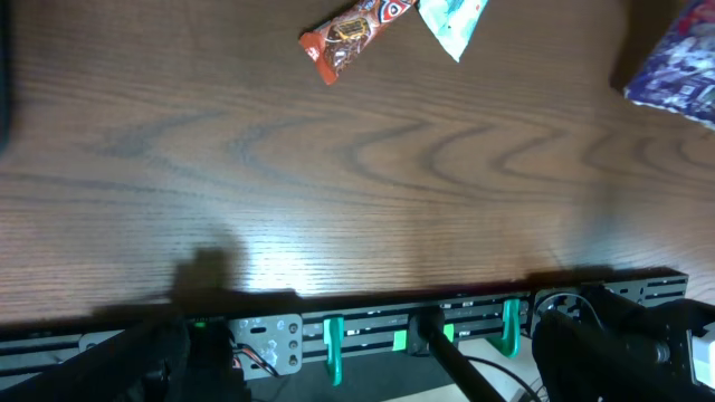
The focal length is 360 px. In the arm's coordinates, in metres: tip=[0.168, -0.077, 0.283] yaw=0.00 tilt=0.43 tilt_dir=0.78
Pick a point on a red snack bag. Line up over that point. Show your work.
Red snack bag: at (336, 42)
Where the gripper would land: (271, 189)
Gap right in the image: about 0.064 m
Gap up in the image: about 0.144 m
Image right, in the arm's axes = (cos(yaw), sin(yaw)) = (cos(0.00), sin(0.00)) = (1.000, 0.000)
Image up, in the arm's axes = (-sin(yaw), cos(yaw)) = (0.000, 1.000)
Move = gap right * image right + gap up * image up = 0.064 * (1.000, 0.000) + 0.144 * (0.000, 1.000) = (0.064, 0.144) m
New position = tip + move = (0.168, -0.077) + (0.064, 0.144) = (0.232, 0.067) m
Length of the move = sqrt(0.064^2 + 0.144^2) = 0.158 m
Lined up already (within 0.02 m)? 0.158 >= 0.02, so no
